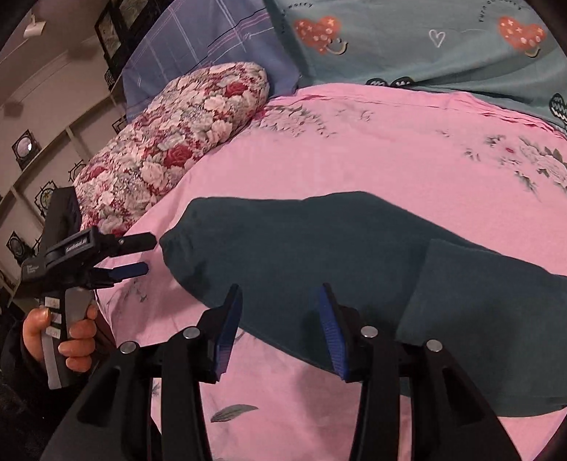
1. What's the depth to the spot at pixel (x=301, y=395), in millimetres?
around 129 millimetres
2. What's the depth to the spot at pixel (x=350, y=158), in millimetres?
around 325 millimetres
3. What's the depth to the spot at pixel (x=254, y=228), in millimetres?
around 267 millimetres
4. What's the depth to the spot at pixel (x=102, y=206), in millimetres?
around 373 millimetres
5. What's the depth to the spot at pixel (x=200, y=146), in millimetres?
around 509 millimetres
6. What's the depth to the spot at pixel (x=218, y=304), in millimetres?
around 208 millimetres
